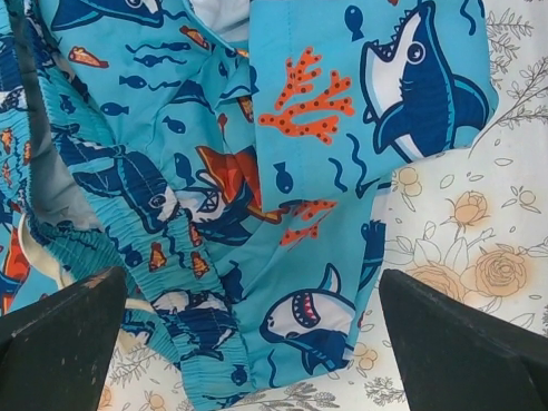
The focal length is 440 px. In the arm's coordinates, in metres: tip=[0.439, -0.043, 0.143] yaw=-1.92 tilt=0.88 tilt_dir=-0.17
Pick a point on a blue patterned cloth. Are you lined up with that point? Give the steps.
Blue patterned cloth: at (202, 163)
Going straight down, the gripper lands at: (290, 257)
Offset right in the image ≈ -0.045 m
Offset up in the image ≈ 0.050 m
Image right, in the arm's axes = (cos(yaw), sin(yaw)) = (cos(-1.92), sin(-1.92)) = (-0.342, -0.940)
Image up, in the arm's axes = (-sin(yaw), cos(yaw)) = (0.940, -0.342)
Move = offset right × image right + offset up × image up = -0.045 × (-0.342, -0.940) + 0.050 × (0.940, -0.342) = (0.062, 0.025) m
New position = tip + move = (0.439, -0.043) + (0.062, 0.025) = (0.501, -0.018) m
Distance to move = √(0.062² + 0.025²) = 0.067 m
Lined up (within 0.02 m)? 0.067 ≥ 0.02, so no
